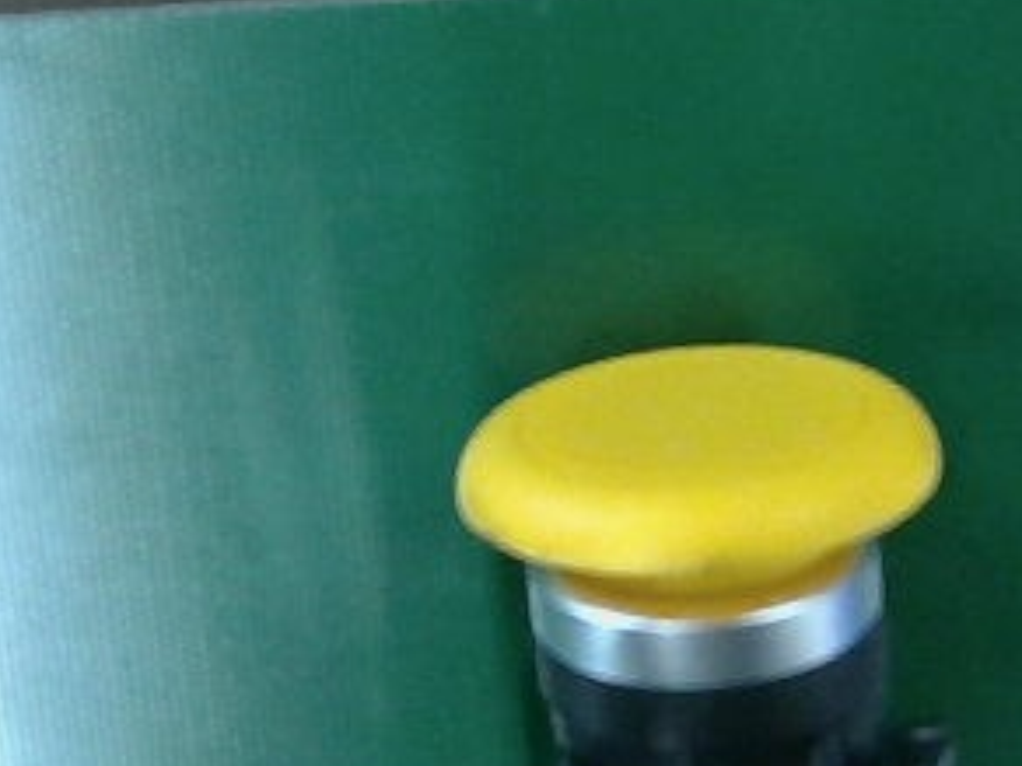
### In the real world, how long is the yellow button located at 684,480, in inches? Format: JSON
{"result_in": 1.7}

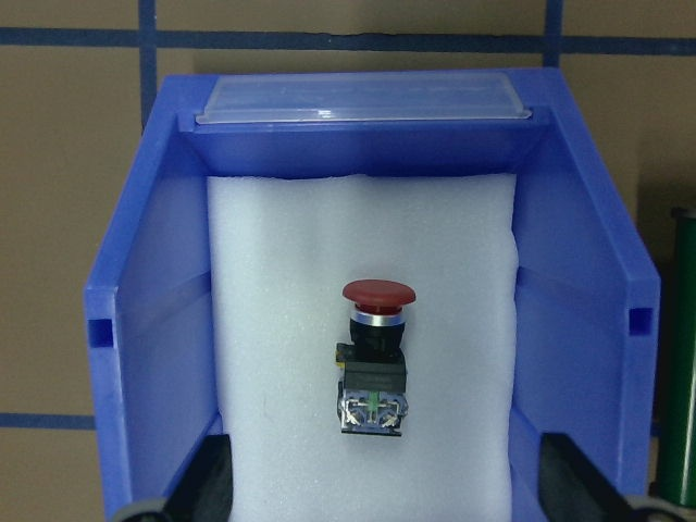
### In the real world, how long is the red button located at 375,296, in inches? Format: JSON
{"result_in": 1.4}

